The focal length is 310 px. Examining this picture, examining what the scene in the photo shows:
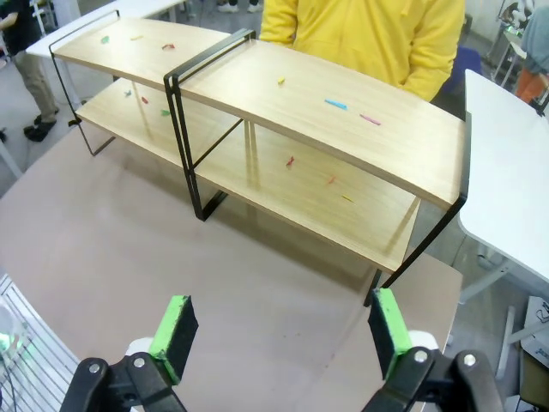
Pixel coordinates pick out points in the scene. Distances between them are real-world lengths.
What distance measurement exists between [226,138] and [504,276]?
187.3cm

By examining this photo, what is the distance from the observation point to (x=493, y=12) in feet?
11.552

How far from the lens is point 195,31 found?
0.522 meters

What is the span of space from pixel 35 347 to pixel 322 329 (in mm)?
737

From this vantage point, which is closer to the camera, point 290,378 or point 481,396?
point 481,396

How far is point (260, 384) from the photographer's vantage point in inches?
19.31

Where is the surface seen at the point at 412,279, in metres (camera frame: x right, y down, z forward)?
(0.299, 0.150, 0.621)

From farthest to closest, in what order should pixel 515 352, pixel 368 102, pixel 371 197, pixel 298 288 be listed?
pixel 515 352 → pixel 298 288 → pixel 371 197 → pixel 368 102

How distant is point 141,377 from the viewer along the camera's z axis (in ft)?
0.266

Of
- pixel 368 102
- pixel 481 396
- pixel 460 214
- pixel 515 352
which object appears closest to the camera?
pixel 481 396

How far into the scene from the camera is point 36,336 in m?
0.600

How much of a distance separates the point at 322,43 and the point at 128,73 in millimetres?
410

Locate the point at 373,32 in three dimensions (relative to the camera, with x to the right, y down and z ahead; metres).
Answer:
(0.201, -0.365, 0.539)

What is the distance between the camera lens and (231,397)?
0.472 m

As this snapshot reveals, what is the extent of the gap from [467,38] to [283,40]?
17.288 feet

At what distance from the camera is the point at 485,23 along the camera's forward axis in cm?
379.4

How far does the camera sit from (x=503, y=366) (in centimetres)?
120.7

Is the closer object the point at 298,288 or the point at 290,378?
the point at 290,378

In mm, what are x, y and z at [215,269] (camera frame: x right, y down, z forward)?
(-121, 120, 614)

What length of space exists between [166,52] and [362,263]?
0.565m

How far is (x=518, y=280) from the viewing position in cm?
151.7

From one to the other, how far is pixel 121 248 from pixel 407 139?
1.955ft

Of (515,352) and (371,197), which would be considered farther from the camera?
(515,352)
